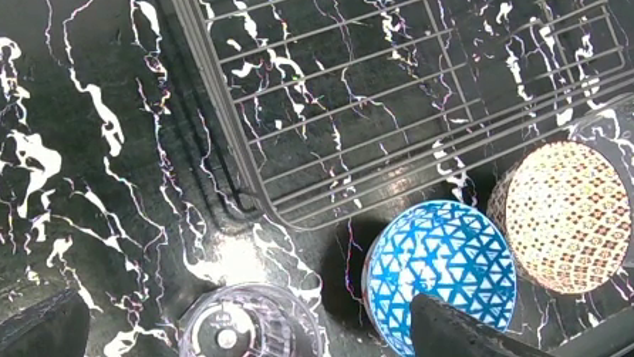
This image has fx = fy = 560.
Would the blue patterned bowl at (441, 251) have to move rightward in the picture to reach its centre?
No
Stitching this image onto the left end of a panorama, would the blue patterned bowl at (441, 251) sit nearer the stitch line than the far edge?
Yes
